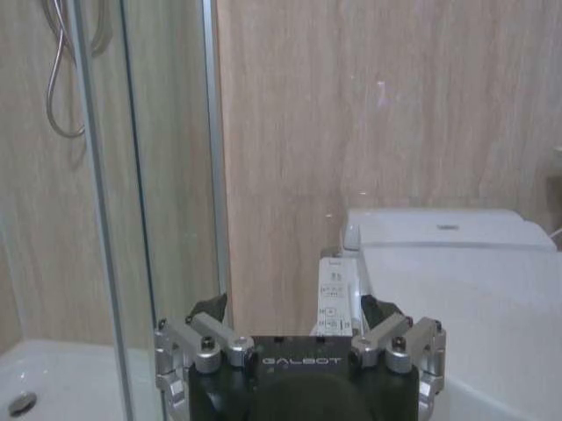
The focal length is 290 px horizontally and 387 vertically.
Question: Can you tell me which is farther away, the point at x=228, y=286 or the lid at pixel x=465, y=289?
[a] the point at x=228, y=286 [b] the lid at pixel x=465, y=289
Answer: [a] the point at x=228, y=286

